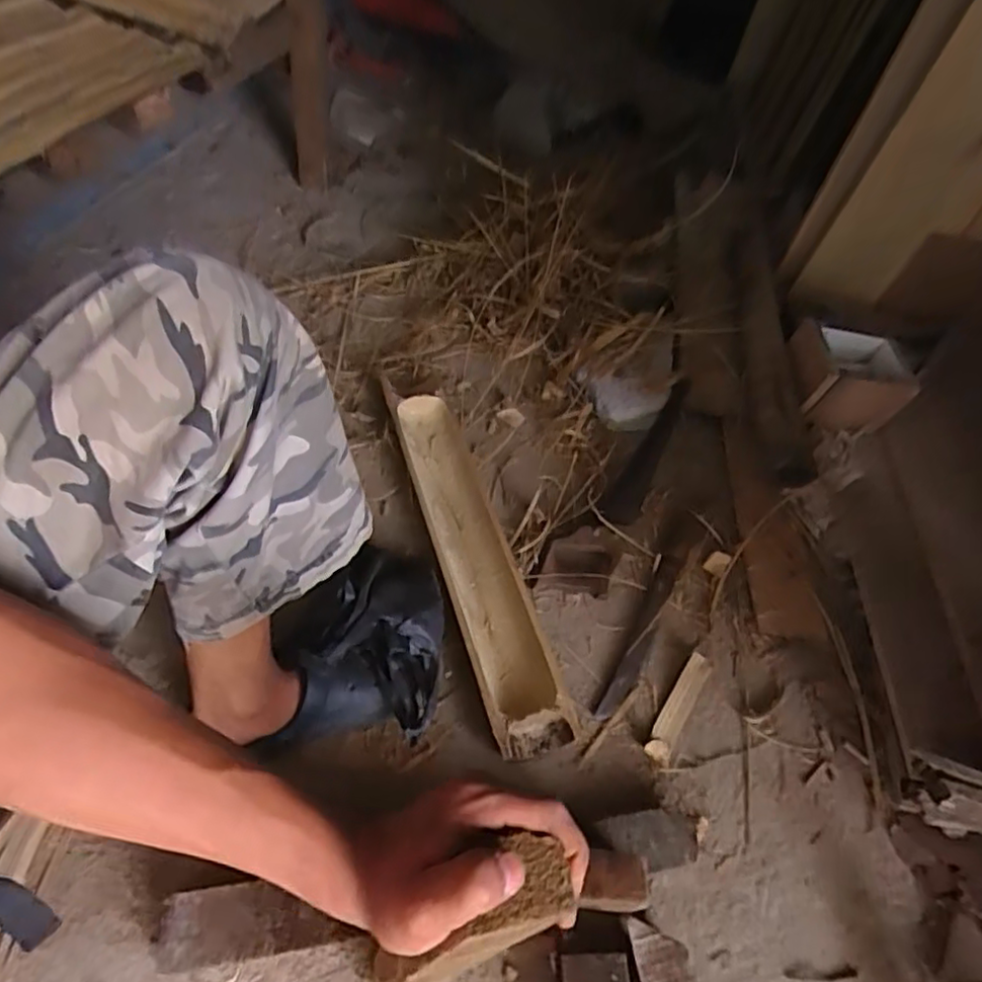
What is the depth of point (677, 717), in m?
0.78
